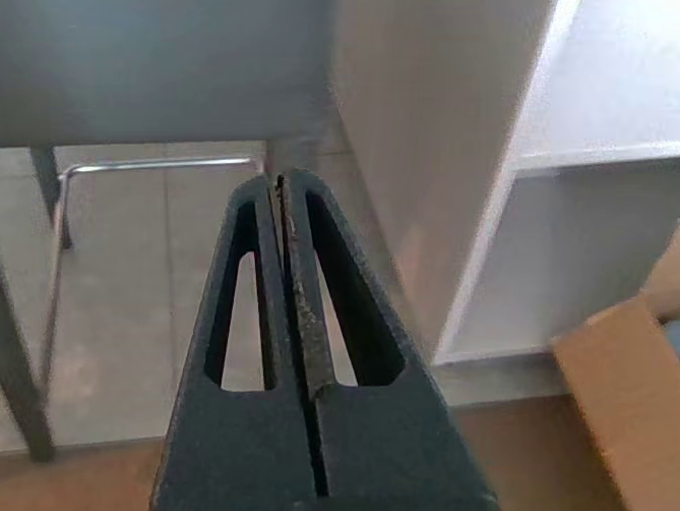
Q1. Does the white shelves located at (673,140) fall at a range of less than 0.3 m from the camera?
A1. No

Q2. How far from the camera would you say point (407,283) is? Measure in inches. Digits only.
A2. 38.6

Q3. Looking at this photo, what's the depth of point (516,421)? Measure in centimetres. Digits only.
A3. 97.8

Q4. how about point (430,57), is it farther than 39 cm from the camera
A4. Yes

